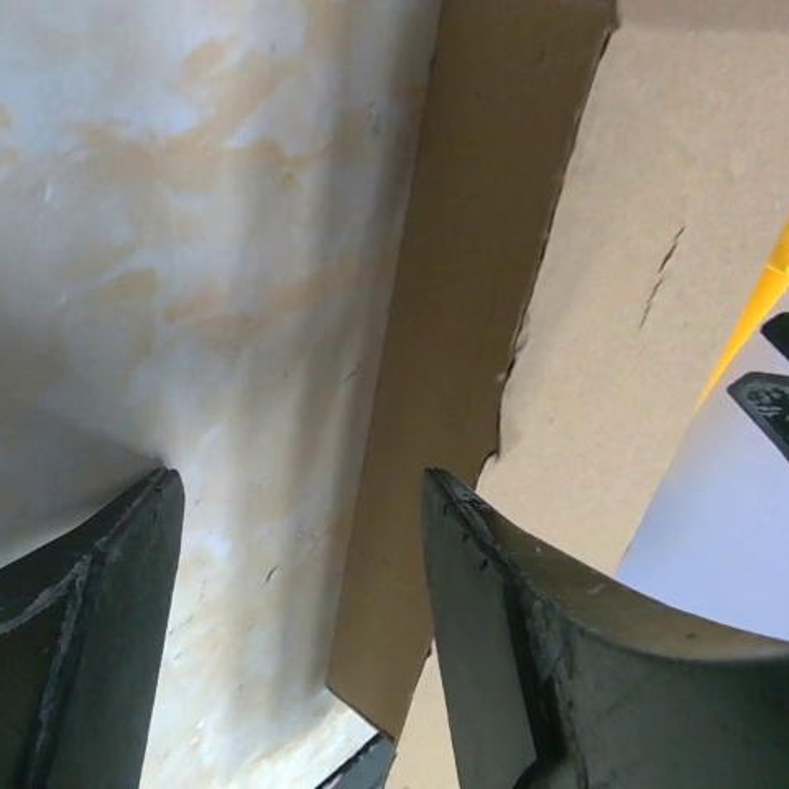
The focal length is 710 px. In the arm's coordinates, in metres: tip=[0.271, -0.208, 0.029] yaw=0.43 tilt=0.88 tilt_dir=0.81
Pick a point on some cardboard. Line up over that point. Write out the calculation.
Cardboard: at (625, 127)
Going straight down, the gripper lands at: (221, 443)
Error right in the image ≈ 0.080 m
Error up in the image ≈ 0.062 m
Image right, in the arm's axes = (cos(yaw), sin(yaw)) = (cos(0.43), sin(0.43)) = (0.909, 0.417)
Image up, in the arm's axes = (-sin(yaw), cos(yaw)) = (-0.417, 0.909)
Move = error right × image right + error up × image up = 0.080 × (0.909, 0.417) + 0.062 × (-0.417, 0.909) = (0.047, 0.090) m
Target = tip + move = (0.271, -0.208) + (0.047, 0.090) = (0.318, -0.118) m
Distance to move = √(0.047² + 0.090²) = 0.102 m
Already lined up (within 0.02 m)? 0.102 ≥ 0.02, so no
